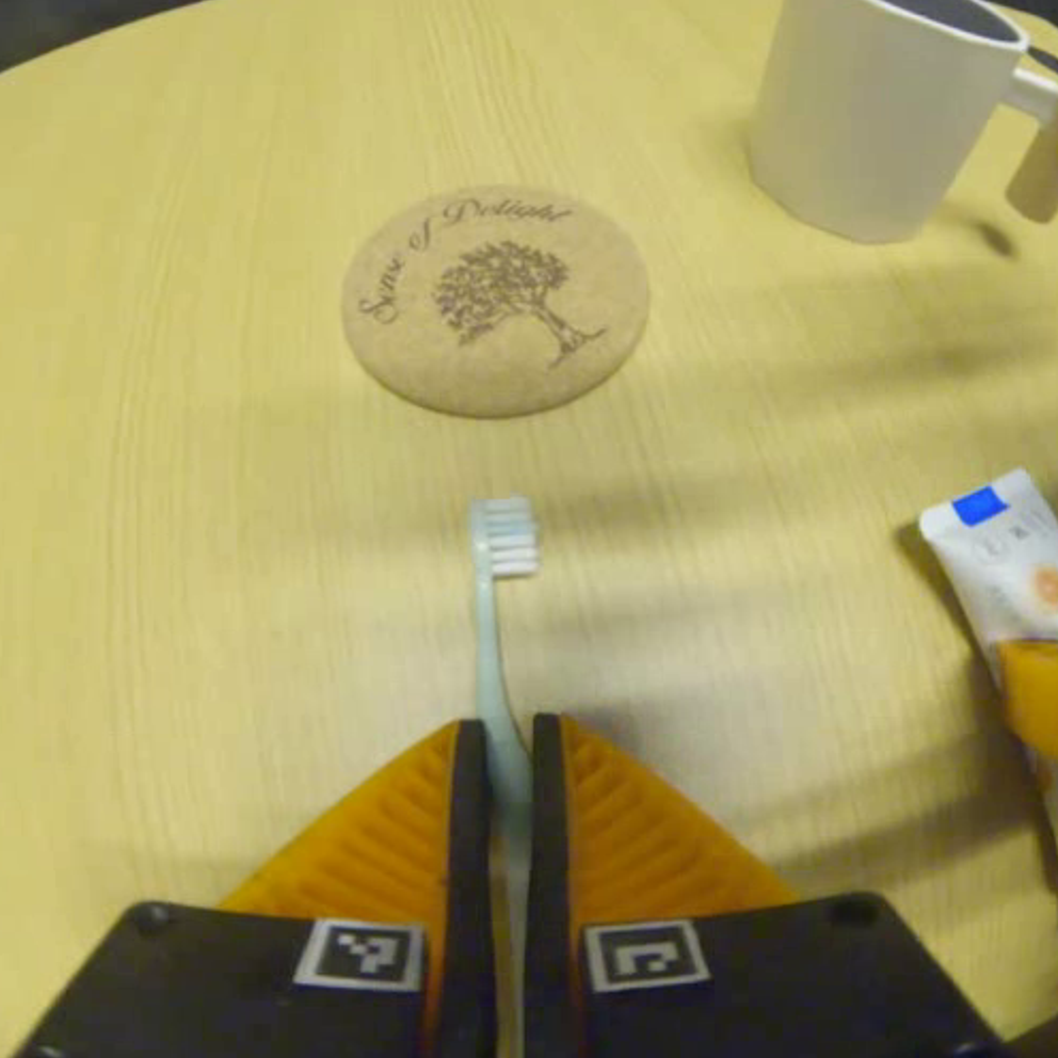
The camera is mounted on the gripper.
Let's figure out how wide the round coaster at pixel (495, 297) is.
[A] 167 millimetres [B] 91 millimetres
[B]
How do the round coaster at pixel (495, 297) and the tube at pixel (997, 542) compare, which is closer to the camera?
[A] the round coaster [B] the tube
[B]
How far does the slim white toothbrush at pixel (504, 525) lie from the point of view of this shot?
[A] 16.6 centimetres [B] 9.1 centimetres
[A]
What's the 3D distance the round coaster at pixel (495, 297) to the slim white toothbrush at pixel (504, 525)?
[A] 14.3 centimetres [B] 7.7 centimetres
[B]
